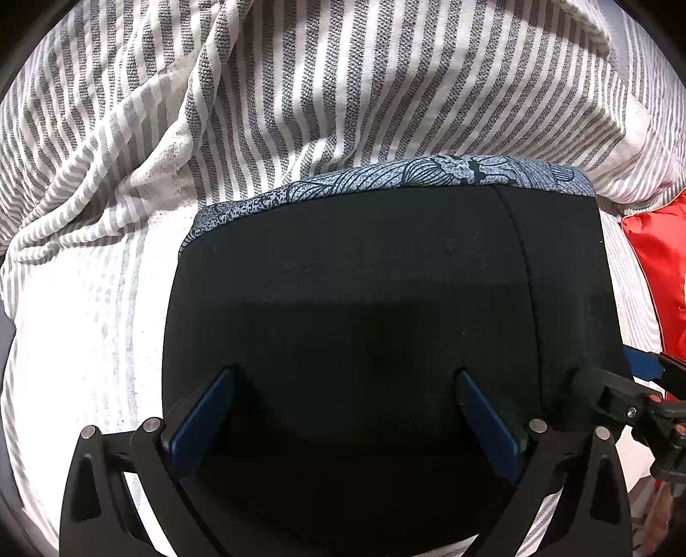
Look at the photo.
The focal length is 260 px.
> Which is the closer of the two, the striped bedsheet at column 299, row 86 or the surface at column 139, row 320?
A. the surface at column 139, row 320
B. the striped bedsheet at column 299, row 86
B
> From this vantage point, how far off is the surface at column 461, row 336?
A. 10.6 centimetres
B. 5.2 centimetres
A
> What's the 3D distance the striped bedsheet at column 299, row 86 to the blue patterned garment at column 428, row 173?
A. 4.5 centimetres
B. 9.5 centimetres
B
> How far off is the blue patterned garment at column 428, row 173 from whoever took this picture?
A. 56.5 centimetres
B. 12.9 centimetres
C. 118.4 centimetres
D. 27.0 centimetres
B
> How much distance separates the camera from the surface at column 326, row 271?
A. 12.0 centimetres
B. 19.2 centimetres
A
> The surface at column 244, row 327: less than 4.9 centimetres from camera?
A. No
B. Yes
A
